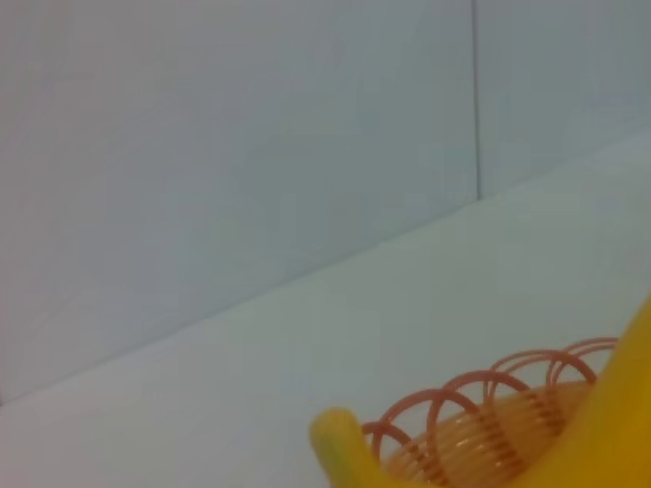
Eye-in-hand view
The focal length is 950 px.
- shallower of point (193, 372) and point (436, 179): point (193, 372)
- point (482, 349) to point (58, 137) dist: 223 mm
- point (99, 342) depth estimate: 479 mm
- camera-to-point (424, 36) distance: 609 mm
